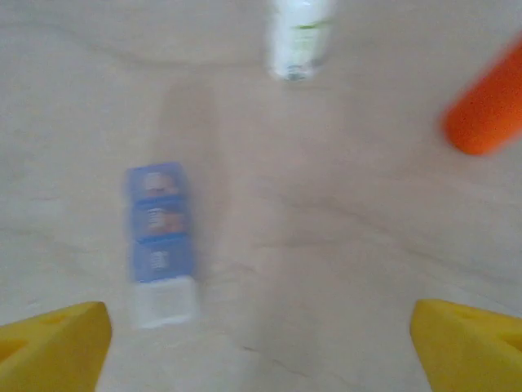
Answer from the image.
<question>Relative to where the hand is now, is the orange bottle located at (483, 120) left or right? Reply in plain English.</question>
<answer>Should be right.</answer>
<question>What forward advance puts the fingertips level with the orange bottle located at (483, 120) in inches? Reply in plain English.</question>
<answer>6.7 inches along the approach axis.</answer>
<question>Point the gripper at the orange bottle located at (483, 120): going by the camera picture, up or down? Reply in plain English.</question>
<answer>Up in the wrist-cam view.</answer>
